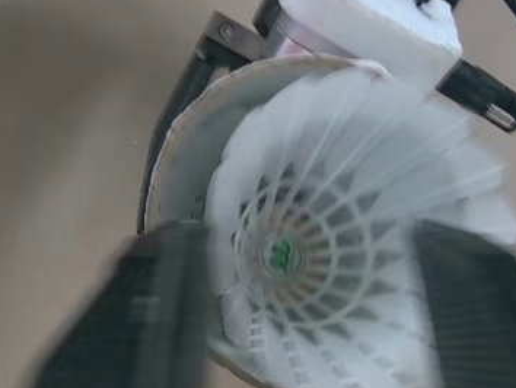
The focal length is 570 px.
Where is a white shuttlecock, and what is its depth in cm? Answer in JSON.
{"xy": [322, 180], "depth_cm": 12.4}
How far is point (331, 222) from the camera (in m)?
0.127
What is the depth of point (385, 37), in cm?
13.3
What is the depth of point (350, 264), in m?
0.127
